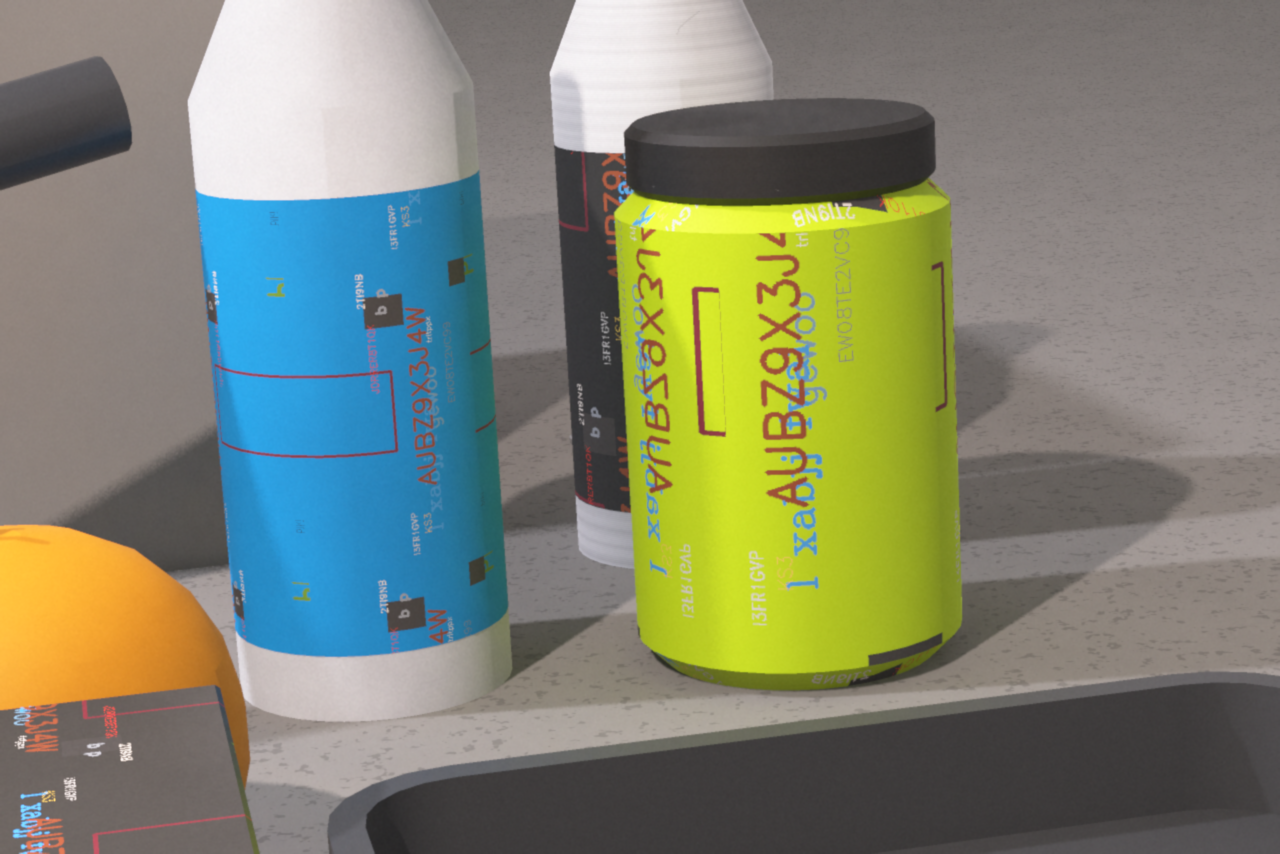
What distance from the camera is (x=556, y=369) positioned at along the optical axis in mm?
964

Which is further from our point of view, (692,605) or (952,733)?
(692,605)

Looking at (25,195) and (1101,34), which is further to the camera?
(1101,34)

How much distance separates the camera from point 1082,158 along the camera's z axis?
4.587ft

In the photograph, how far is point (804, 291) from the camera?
58.8 cm

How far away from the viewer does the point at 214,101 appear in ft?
1.931

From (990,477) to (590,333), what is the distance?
0.469 feet

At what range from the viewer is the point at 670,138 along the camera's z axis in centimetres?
59.5

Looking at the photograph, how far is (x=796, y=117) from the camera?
2.010 ft

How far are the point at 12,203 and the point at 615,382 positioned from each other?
0.161 m

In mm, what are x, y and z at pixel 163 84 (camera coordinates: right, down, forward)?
(-122, -88, 710)

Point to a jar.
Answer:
(790,390)

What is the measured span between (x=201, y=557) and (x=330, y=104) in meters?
0.197

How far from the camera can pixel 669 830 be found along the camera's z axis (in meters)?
0.502

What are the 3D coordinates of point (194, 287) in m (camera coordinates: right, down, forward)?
(-0.116, -0.036, 0.723)

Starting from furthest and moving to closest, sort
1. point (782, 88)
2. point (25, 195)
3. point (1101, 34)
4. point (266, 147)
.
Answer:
point (1101, 34)
point (782, 88)
point (25, 195)
point (266, 147)

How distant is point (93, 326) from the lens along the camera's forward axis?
28.28 inches

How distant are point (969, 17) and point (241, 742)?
5.863 feet
